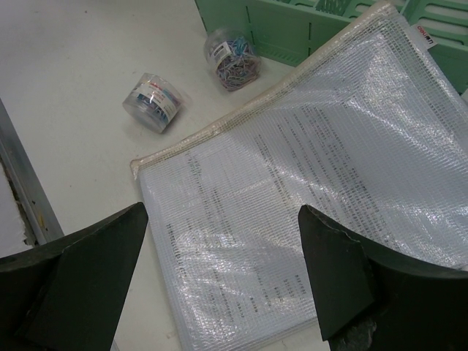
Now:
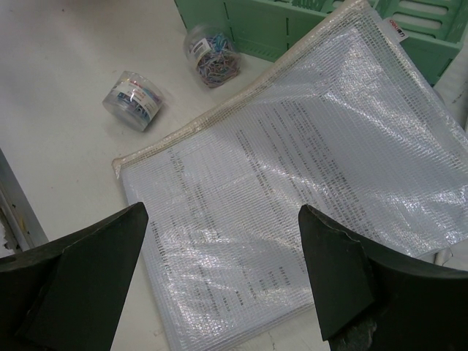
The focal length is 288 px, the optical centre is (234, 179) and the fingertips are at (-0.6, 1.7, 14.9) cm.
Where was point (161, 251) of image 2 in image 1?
[176, 254]
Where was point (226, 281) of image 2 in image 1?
[240, 287]
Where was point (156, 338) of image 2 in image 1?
[169, 341]
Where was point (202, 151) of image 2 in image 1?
[220, 155]
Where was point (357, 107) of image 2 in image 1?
[380, 115]
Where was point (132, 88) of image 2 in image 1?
[152, 90]
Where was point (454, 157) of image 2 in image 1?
out of view
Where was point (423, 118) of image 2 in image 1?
[451, 128]
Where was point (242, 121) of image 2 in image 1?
[261, 125]
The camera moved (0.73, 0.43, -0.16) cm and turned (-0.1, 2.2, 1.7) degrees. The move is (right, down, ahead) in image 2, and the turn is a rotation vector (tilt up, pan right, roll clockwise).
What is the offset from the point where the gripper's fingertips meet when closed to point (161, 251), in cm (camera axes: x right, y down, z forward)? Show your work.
In image 1: (176, 254)
Lens distortion: small
Without the rotation = (176, 254) rotated by (0.1, -2.2, -1.7) degrees = (167, 256)
Parallax in x = 167 - 161 = 6 px, too small to triangulate
Depth by eye ≈ 32.0 cm
Right of the camera = (x - centre x) × depth / focal length = (161 - 234) × 32.0 / 288 = -8.1 cm
Down from the camera = (y - centre y) × depth / focal length = (251 - 179) × 32.0 / 288 = 8.0 cm
From the fingertips = (right, down, depth) - fingertips = (-8.1, 8.0, 32.0) - (-0.6, 1.7, 14.9) = (-7.5, 6.3, 17.1) cm
Between the fingers? no
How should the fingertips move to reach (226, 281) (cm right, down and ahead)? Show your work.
In image 1: (240, 287)
Lens distortion: small
Without the rotation = (240, 287) rotated by (0.1, -2.2, -1.7) degrees = (232, 286)
Parallax in x = 232 - 226 = 6 px, too small to triangulate
Depth by eye ≈ 29.2 cm
Right of the camera = (x - centre x) × depth / focal length = (226 - 234) × 29.2 / 288 = -0.8 cm
Down from the camera = (y - centre y) × depth / focal length = (281 - 179) × 29.2 / 288 = 10.3 cm
From the fingertips = (right, down, depth) - fingertips = (-0.8, 10.3, 29.2) - (-0.6, 1.7, 14.9) = (-0.2, 8.6, 14.3) cm
Between the fingers? no
